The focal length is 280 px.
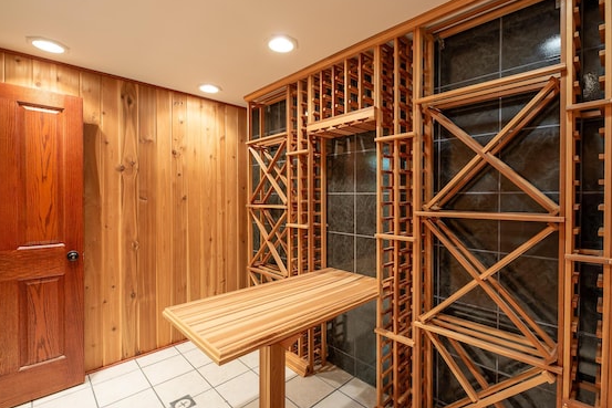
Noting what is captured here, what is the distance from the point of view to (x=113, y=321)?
2599mm

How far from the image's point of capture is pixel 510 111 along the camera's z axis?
1.52 m

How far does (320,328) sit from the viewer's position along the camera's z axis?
2555mm

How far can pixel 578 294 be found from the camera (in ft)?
4.41

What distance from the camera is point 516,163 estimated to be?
1507mm

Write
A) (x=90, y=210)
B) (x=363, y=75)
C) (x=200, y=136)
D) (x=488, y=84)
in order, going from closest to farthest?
(x=488, y=84), (x=363, y=75), (x=90, y=210), (x=200, y=136)

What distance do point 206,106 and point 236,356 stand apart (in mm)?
2740

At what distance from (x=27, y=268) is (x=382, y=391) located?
2676 millimetres

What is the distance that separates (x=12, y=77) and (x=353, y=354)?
3437 mm

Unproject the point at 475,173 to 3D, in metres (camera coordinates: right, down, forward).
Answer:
(1.03, -0.19, 1.66)

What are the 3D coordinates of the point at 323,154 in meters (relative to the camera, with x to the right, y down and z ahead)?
(0.16, -0.44, 2.45)

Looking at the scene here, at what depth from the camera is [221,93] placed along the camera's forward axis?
2.95 metres

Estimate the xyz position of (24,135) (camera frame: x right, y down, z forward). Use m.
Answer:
(-2.04, -0.50, 2.10)

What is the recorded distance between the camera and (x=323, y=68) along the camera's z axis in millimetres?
2208

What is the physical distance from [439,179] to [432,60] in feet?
2.48

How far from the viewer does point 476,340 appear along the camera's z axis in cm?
150

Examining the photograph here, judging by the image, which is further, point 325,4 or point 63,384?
point 63,384

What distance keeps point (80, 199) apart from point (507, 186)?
9.89 feet

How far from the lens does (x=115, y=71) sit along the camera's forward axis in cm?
246

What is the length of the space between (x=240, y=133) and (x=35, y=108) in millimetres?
1767

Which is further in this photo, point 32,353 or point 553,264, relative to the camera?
point 32,353

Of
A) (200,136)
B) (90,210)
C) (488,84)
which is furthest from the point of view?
(200,136)

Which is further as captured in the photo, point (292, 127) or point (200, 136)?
point (200, 136)
